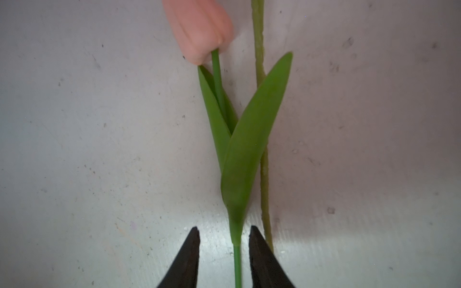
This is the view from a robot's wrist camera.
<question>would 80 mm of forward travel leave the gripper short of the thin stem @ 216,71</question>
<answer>No</answer>
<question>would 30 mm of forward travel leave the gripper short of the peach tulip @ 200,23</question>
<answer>Yes</answer>
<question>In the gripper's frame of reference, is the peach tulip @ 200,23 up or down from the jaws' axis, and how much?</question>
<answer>104 mm up</answer>
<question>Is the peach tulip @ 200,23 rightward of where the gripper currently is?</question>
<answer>No</answer>
